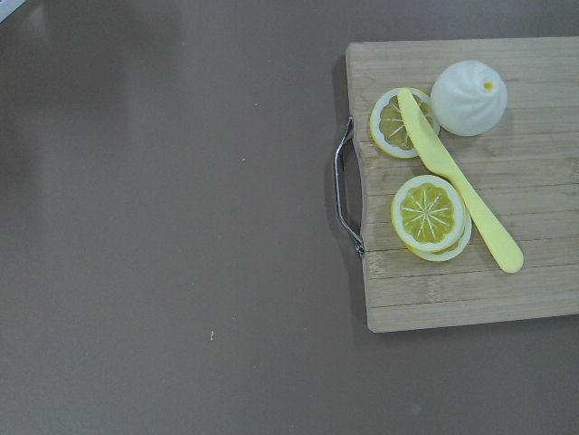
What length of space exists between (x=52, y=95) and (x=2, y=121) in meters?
0.04

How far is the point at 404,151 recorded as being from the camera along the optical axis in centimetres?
34.2

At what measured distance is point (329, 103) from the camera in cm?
35.9

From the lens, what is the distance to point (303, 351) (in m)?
0.34

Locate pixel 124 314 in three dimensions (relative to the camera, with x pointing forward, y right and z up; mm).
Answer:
(332, -131, -75)

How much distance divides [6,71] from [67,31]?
59 millimetres

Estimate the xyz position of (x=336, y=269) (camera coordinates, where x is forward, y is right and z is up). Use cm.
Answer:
(34.7, 3.8, -4.1)

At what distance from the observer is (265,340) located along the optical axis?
13.33 inches

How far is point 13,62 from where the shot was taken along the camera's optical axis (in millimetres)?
342

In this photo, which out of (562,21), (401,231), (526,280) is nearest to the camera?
(401,231)

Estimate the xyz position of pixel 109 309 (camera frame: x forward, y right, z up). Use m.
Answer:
(0.332, -0.142, -0.070)

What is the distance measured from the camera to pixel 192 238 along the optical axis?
13.42 inches

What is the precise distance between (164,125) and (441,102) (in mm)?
223

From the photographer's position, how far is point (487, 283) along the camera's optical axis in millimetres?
345

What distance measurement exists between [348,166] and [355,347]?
5.90 inches

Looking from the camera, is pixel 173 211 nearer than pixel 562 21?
Yes

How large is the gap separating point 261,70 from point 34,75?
18.5 centimetres

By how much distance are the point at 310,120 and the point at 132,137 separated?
14.8 centimetres

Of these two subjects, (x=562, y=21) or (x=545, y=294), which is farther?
(x=562, y=21)

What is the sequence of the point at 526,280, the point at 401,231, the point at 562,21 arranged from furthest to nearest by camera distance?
the point at 562,21 → the point at 526,280 → the point at 401,231

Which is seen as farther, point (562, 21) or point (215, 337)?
point (562, 21)

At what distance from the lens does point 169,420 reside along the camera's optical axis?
1.076ft

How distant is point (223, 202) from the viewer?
0.34 metres
